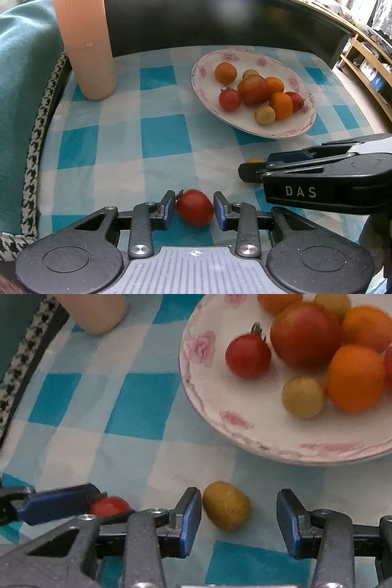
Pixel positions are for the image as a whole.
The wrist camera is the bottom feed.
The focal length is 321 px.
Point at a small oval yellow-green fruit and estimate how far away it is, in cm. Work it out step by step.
Position in the image: (226, 505)
Edges: (207, 486), (244, 524)
Size in pixels = sqrt((244 - 207)^2 + (524 - 486)^2) = 53 px
Physical size ≈ 2.5 cm
Distance = focal length * physical size / size in pixels = 321 * 2.5 / 53 = 15.1 cm
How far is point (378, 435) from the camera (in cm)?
15.2
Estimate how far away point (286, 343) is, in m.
0.182
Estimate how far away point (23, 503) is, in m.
0.145
